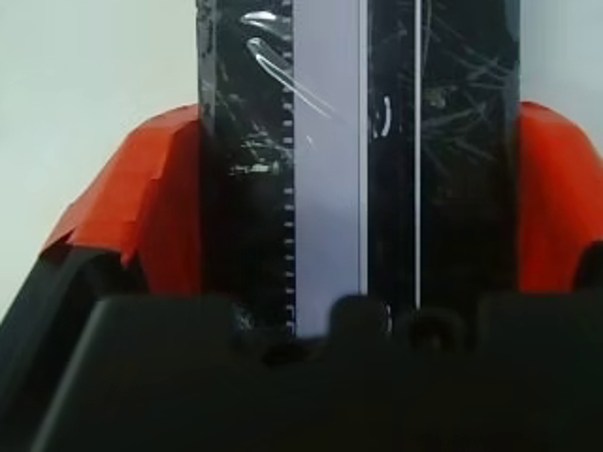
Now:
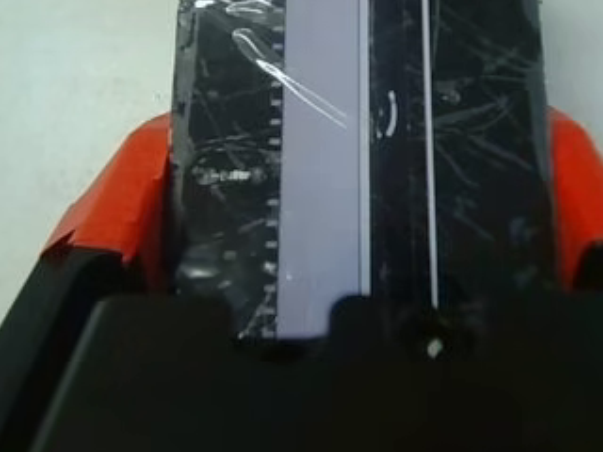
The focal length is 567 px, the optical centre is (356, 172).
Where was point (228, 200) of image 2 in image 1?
moved
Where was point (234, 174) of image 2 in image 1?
moved
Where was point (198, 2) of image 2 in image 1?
moved
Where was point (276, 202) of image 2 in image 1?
moved
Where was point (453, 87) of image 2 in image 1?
moved
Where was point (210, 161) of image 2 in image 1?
moved
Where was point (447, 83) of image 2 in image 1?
moved
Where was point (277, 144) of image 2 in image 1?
moved
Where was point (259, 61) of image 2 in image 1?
moved
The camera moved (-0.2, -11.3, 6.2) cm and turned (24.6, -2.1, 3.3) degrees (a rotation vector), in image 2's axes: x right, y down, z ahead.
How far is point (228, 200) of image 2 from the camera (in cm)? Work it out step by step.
In image 1: it moved, so can't triangulate
Depth by eye: about 9.7 cm
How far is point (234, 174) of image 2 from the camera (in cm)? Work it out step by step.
In image 1: it moved, so can't triangulate
Depth by eye: about 9.7 cm
